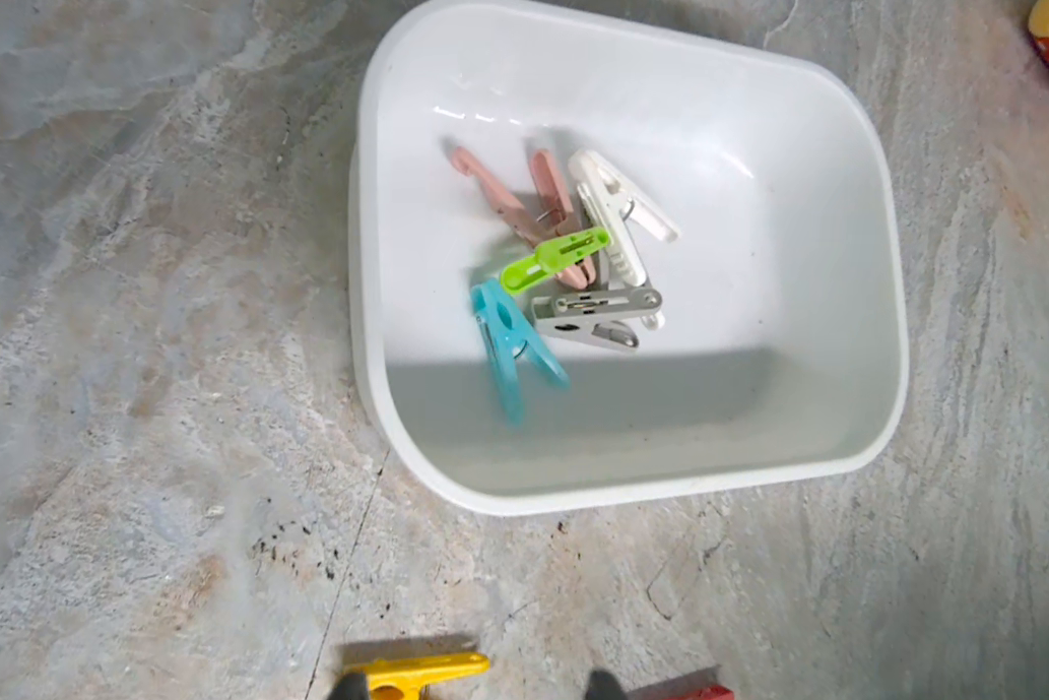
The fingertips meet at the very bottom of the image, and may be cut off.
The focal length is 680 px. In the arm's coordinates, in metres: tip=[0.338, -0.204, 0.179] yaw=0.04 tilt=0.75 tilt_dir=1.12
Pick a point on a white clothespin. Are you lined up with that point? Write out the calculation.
White clothespin: pixel (615, 201)
Where the gripper would land, going straight down: (288, 531)
Offset right in the image: about 0.129 m
Offset up in the image: about 0.126 m
Image right, in the arm's axes = (cos(yaw), sin(yaw)) = (cos(0.04), sin(0.04)) = (0.999, 0.040)
Image up, in the arm's axes = (-sin(yaw), cos(yaw)) = (-0.040, 0.999)
Move = offset right * image right + offset up * image up = 0.129 * (0.999, 0.040) + 0.126 * (-0.040, 0.999) = (0.124, 0.131) m
Target = tip + move = (0.338, -0.204) + (0.124, 0.131) = (0.462, -0.073) m
Distance to move = sqrt(0.124^2 + 0.131^2) = 0.180 m
Lined up (within 0.02 m)? 0.180 >= 0.02, so no
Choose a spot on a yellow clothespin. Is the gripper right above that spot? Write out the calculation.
Yellow clothespin: pixel (399, 680)
Where the gripper would land, going straight down: (288, 531)
Offset right in the image: about 0.040 m
Offset up in the image: about -0.050 m
Image right, in the arm's axes = (cos(yaw), sin(yaw)) = (cos(0.04), sin(0.04)) = (0.999, 0.040)
Image up, in the arm's axes = (-sin(yaw), cos(yaw)) = (-0.040, 0.999)
Move = offset right * image right + offset up * image up = 0.040 * (0.999, 0.040) + (-0.050) * (-0.040, 0.999) = (0.042, -0.048) m
Target = tip + move = (0.338, -0.204) + (0.042, -0.048) = (0.380, -0.252) m
Distance to move = sqrt(0.042^2 + (-0.048)^2) = 0.064 m
Lined up (within 0.02 m)? 0.064 >= 0.02, so no
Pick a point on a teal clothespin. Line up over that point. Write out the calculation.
Teal clothespin: pixel (514, 340)
Where the gripper would land, going straight down: (288, 531)
Offset right in the image: about 0.086 m
Offset up in the image: about 0.069 m
Image right, in the arm's axes = (cos(yaw), sin(yaw)) = (cos(0.04), sin(0.04)) = (0.999, 0.040)
Image up, in the arm's axes = (-sin(yaw), cos(yaw)) = (-0.040, 0.999)
Move = offset right * image right + offset up * image up = 0.086 * (0.999, 0.040) + 0.069 * (-0.040, 0.999) = (0.083, 0.072) m
Target = tip + move = (0.338, -0.204) + (0.083, 0.072) = (0.421, -0.132) m
Distance to move = sqrt(0.083^2 + 0.072^2) = 0.110 m
Lined up to begin with (within 0.02 m)? 0.110 >= 0.02, so no
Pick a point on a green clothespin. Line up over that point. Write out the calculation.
Green clothespin: pixel (575, 248)
Where the gripper would land, going straight down: (288, 531)
Offset right in the image: about 0.109 m
Offset up in the image: about 0.106 m
Image right, in the arm's axes = (cos(yaw), sin(yaw)) = (cos(0.04), sin(0.04)) = (0.999, 0.040)
Image up, in the arm's axes = (-sin(yaw), cos(yaw)) = (-0.040, 0.999)
Move = offset right * image right + offset up * image up = 0.109 * (0.999, 0.040) + 0.106 * (-0.040, 0.999) = (0.105, 0.110) m
Target = tip + move = (0.338, -0.204) + (0.105, 0.110) = (0.443, -0.094) m
Distance to move = sqrt(0.105^2 + 0.110^2) = 0.152 m
Lined up to begin with (within 0.02 m)? 0.152 >= 0.02, so no
